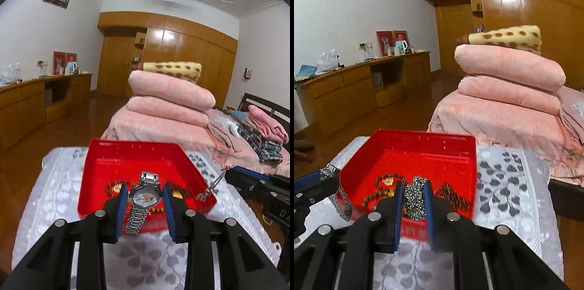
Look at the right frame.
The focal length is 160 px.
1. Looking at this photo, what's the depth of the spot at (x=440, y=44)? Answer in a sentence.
The photo places the spot at (x=440, y=44) at a depth of 3.49 metres.
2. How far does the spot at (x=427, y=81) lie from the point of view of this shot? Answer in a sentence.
Measured from the camera, the spot at (x=427, y=81) is 2.75 metres away.
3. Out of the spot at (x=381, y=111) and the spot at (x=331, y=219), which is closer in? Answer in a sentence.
Comparing how far the spot at (x=381, y=111) and the spot at (x=331, y=219) are from the camera, the nearer is the spot at (x=331, y=219).
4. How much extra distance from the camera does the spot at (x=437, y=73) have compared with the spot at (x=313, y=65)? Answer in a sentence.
From the camera, the spot at (x=437, y=73) is more distant than the spot at (x=313, y=65) by 2.38 metres.
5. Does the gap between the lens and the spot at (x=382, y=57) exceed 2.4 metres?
No
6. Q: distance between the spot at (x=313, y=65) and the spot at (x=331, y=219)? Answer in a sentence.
The real-world distance between the spot at (x=313, y=65) and the spot at (x=331, y=219) is approximately 1.94 metres.
